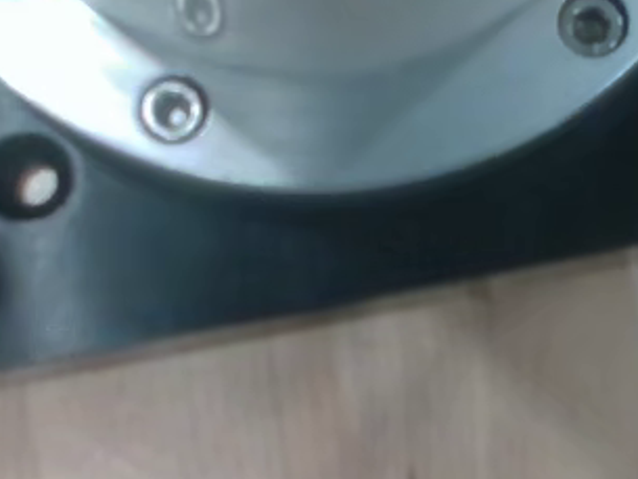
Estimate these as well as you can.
Prompt: Range to pixel (588, 107)? Roughly is fine.
Response: 161 mm

Prompt: Find the distance between pixel (599, 285) and the camera. Roughly is fine.
Response: 172 mm

Prompt: How far does pixel (547, 111) lie from the point of view of this shot? Roughly is fine.
Response: 160 mm

